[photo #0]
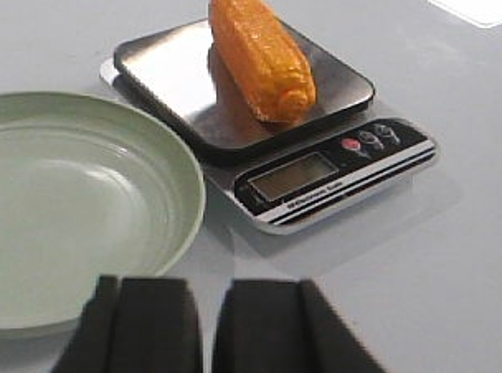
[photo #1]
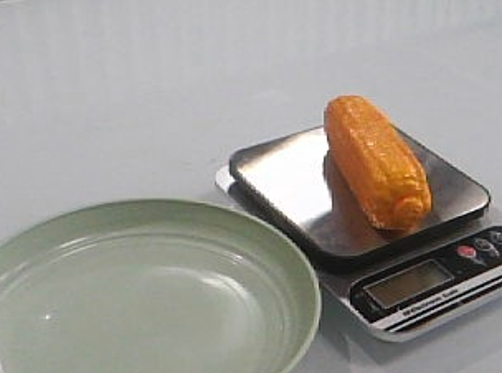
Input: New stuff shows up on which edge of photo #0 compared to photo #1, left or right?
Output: right
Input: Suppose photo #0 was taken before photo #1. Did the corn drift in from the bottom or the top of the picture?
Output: the top
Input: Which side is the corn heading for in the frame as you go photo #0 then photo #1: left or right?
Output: right
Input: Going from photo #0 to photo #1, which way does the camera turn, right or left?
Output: left
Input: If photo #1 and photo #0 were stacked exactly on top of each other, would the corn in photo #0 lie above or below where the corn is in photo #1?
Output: above
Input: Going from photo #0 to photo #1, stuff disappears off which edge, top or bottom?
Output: bottom
